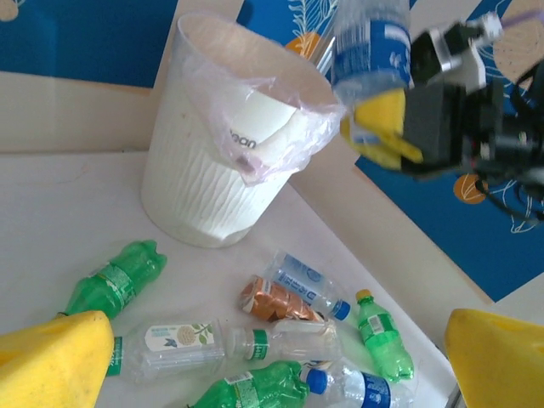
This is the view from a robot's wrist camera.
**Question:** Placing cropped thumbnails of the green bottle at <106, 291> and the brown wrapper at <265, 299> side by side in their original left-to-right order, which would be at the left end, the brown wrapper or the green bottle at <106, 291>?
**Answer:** the green bottle

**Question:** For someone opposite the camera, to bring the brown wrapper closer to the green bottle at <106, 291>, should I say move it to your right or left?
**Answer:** right

